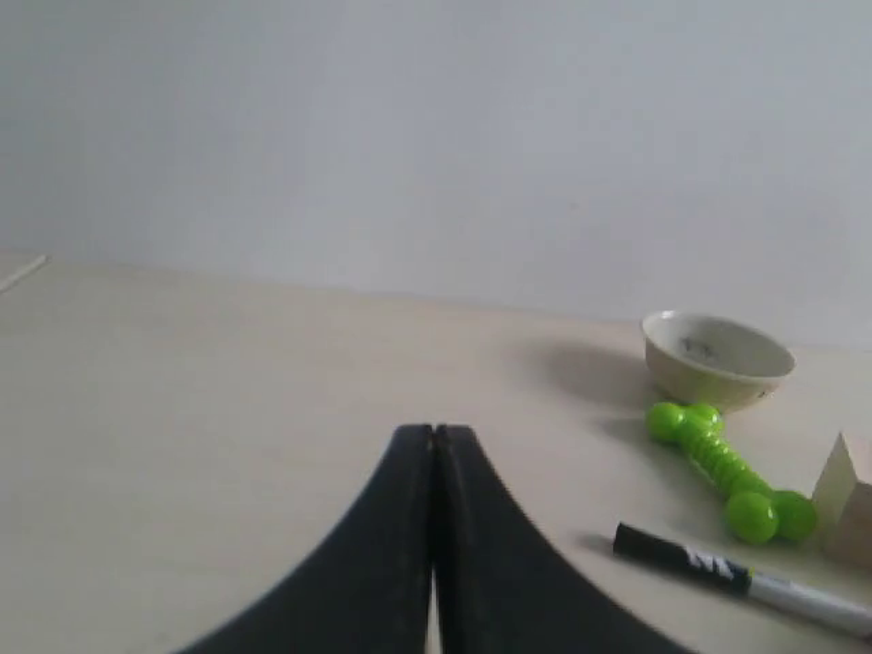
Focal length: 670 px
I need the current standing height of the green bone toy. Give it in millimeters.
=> It's 28 mm tall.
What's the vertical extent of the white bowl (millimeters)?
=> It's 53 mm tall.
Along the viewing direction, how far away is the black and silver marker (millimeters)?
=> Estimated at 384 mm.
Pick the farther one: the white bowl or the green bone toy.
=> It's the white bowl.
